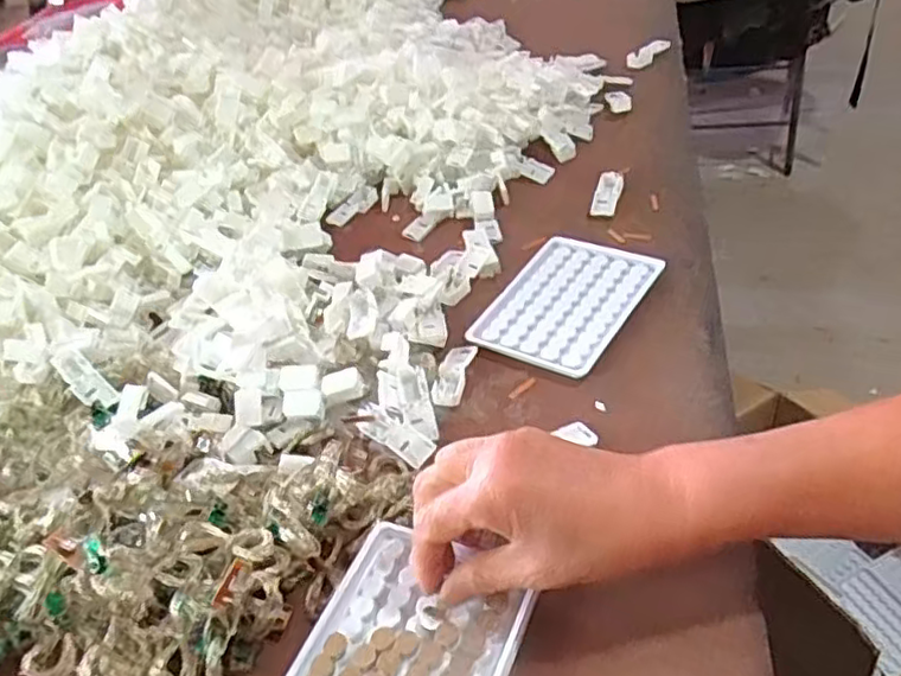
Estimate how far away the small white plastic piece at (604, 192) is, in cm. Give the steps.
Edges: (615, 171), (599, 217)
Physical size ~ 4.2 cm
Size in the image = sqrt((615 - 599)**2 + (217 - 171)**2) = 49 px
Focal length ~ 750 px
Distance = focal length * physical size / size in the image = 750 * 4.2 / 49 = 64.3 cm
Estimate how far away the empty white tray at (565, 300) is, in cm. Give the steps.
Edges: (465, 338), (665, 263)
Physical size ~ 15.4 cm
Size in the image = sqrt((665 - 465)**2 + (338 - 263)**2) = 214 px
Distance = focal length * physical size / size in the image = 750 * 15.4 / 214 = 54.0 cm
